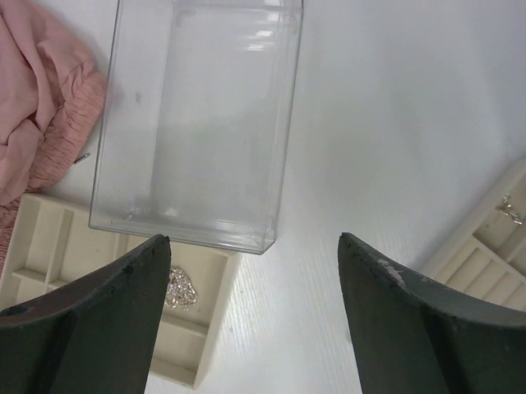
How far is the jewelry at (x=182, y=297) from the closed-fingertip point along each camera axis (x right, y up, z backward)? Report x, y, z in metres, measured from the fingertips.
Answer:
(-0.072, -0.081, -0.205)
